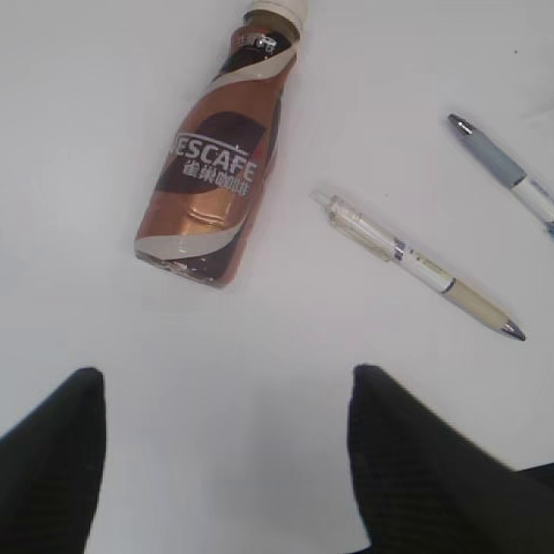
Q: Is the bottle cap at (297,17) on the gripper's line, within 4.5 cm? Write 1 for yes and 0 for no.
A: 0
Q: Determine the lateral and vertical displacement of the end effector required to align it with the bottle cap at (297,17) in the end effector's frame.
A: right: 0.040 m, then up: 0.083 m
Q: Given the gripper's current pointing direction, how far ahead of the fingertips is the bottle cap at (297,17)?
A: 0.239 m
